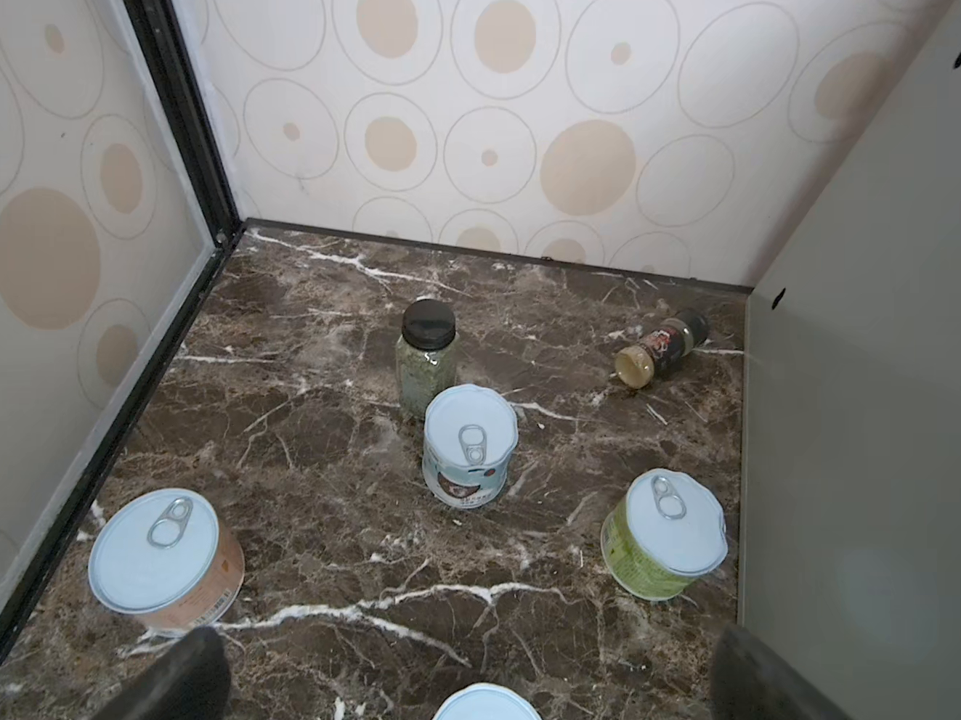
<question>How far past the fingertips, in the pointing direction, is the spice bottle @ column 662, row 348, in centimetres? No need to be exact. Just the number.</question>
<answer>38</answer>
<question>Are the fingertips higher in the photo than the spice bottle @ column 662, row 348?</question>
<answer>no</answer>
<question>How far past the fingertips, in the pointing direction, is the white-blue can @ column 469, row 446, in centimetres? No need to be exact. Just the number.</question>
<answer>25</answer>
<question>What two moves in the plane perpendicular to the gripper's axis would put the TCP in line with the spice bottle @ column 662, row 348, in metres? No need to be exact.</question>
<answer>right: 0.20 / down: 0.10</answer>
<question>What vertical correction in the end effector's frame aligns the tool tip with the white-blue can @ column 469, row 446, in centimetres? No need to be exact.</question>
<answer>down: 12</answer>
